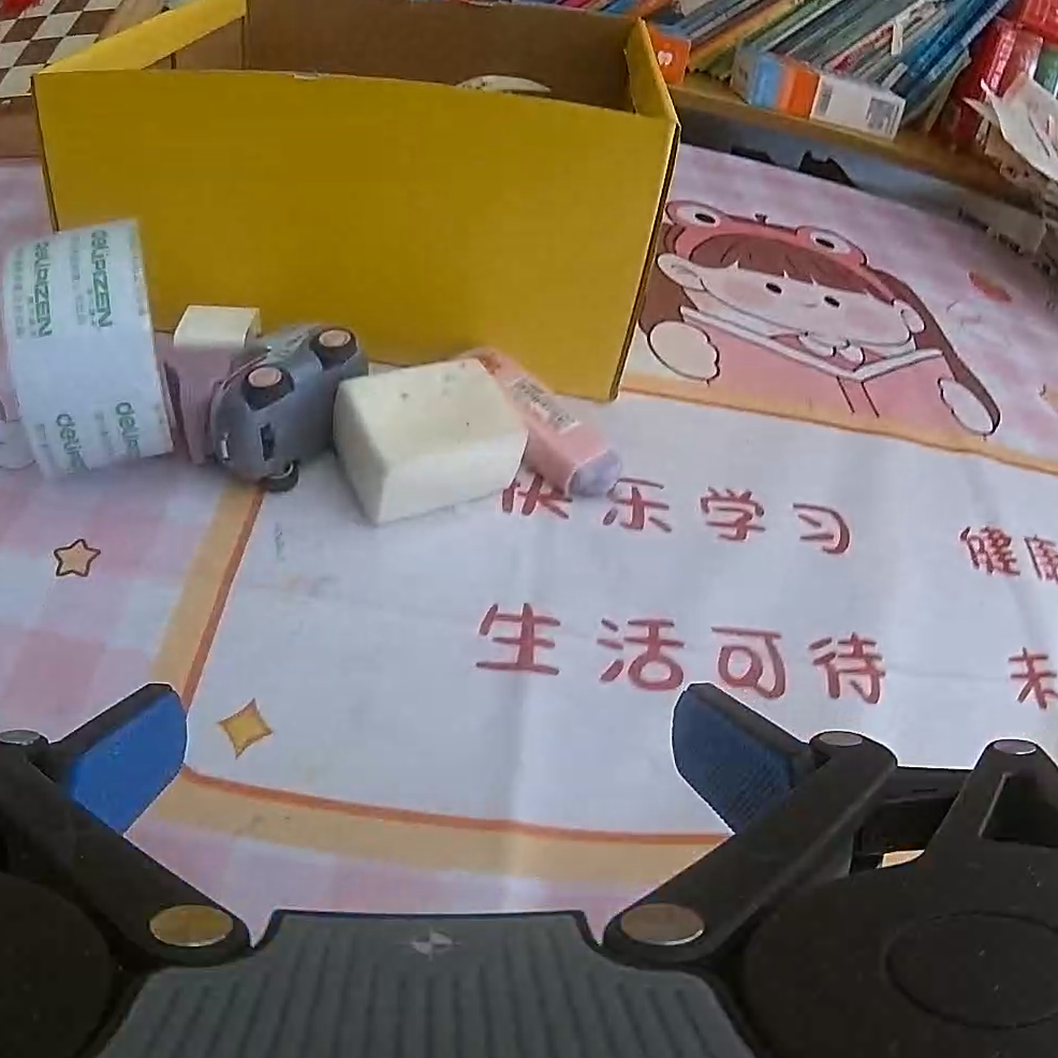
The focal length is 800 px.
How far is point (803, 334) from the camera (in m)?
0.369
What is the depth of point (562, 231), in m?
0.261
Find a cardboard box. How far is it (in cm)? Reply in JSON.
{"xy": [299, 152], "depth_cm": 25.6}
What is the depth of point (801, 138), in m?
0.569
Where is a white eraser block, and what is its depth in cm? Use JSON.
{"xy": [425, 439], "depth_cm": 24.7}
